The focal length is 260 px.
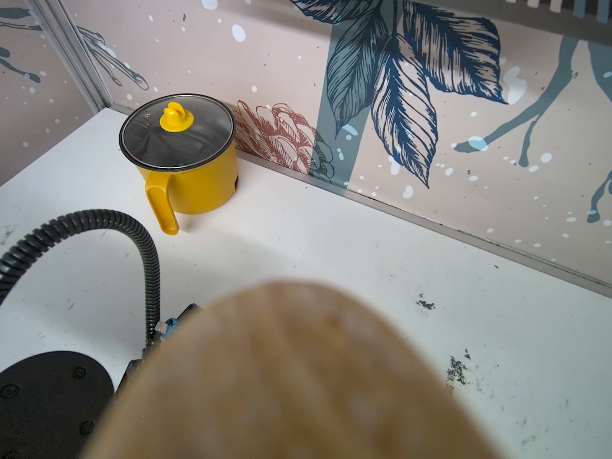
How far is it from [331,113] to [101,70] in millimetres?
543

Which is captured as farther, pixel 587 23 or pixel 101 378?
pixel 587 23

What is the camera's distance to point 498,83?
34.2 cm

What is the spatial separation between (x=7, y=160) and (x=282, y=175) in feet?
1.86

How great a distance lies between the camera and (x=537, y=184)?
0.42m

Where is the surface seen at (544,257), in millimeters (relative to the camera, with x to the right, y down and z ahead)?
(441, 48, 505)

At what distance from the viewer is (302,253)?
1.452ft

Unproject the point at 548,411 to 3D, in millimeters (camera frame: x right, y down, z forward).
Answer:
(321, 226, 365)

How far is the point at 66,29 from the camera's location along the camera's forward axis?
49.1cm

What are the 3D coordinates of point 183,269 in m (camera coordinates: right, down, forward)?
(-0.198, 0.060, 0.404)

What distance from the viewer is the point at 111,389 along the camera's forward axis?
0.468ft

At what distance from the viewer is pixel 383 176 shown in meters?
0.50

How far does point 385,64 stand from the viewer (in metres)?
0.37

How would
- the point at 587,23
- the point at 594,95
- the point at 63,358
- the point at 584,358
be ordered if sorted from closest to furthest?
the point at 63,358 < the point at 587,23 < the point at 594,95 < the point at 584,358

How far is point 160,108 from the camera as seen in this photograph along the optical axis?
15.93 inches

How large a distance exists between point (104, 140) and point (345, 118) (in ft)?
1.67

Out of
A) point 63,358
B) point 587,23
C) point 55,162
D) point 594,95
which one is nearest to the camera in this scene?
point 63,358

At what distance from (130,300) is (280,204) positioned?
283 millimetres

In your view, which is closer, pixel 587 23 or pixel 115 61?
pixel 587 23

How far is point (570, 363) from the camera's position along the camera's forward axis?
0.40 meters

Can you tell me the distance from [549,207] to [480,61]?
0.852ft

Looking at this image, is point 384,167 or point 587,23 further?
point 384,167

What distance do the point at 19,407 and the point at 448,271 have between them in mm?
510
